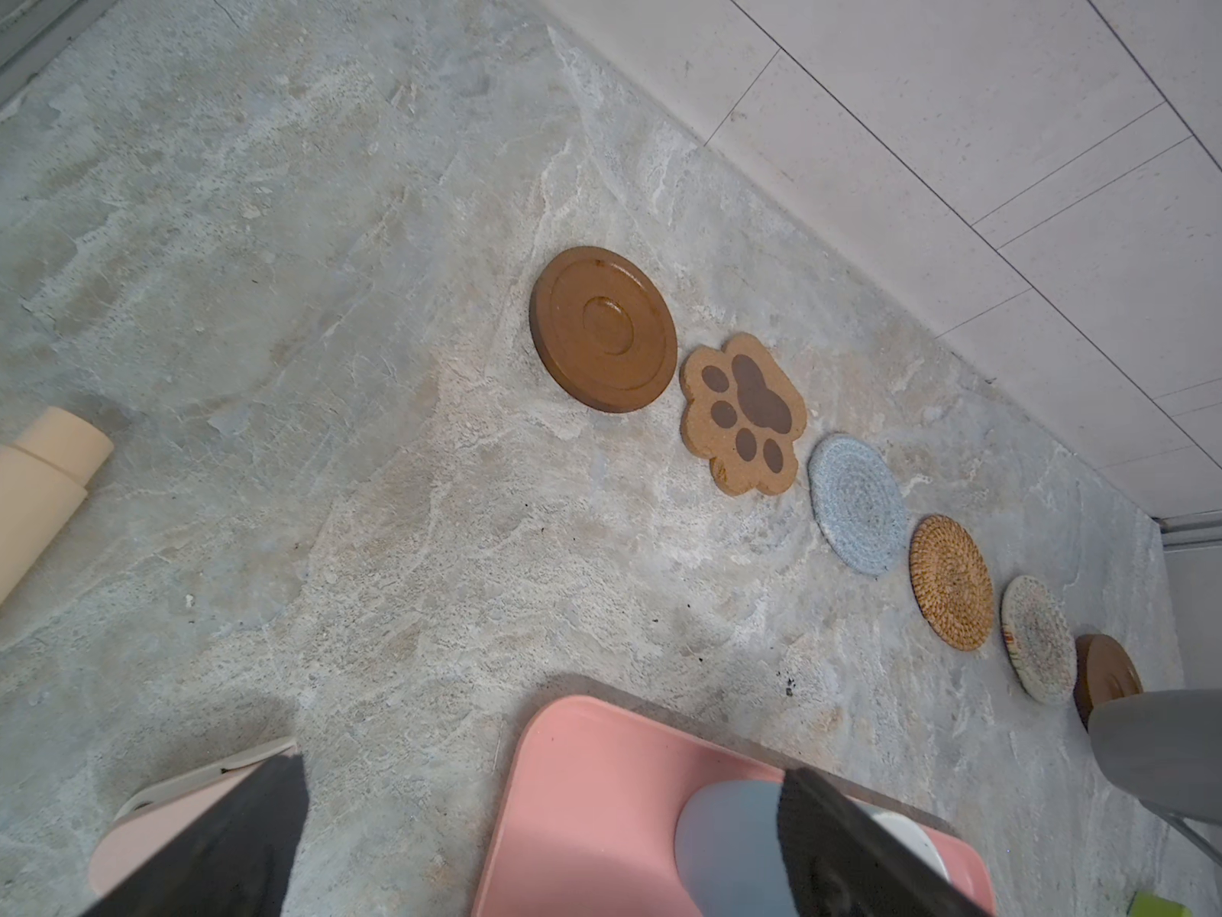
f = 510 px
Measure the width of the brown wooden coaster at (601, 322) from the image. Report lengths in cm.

Looks like 10.8 centimetres.

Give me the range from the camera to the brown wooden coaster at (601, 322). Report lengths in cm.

I'd estimate 34.7 centimetres.

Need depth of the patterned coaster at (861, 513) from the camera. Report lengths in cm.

Around 41.1 centimetres.

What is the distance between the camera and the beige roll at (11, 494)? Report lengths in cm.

It's 18.5 centimetres away.

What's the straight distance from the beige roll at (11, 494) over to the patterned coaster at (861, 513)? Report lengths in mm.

Around 499 millimetres, point to point.

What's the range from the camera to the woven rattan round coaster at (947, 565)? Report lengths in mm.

The woven rattan round coaster at (947, 565) sits about 446 millimetres away.

